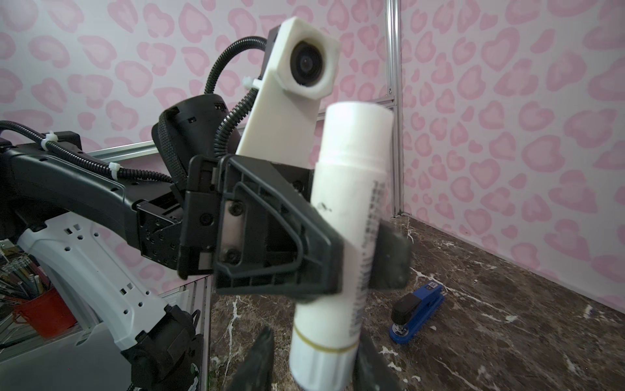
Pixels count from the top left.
Towing the white glue stick seen at (349, 220) and the blue stapler seen at (417, 310) away from the lens together, is the blue stapler seen at (417, 310) the trailing one?
no
If you rotated this photo by 180 degrees, would the blue stapler seen at (417, 310) be the lower of the two, compared with the white glue stick seen at (349, 220)?
no
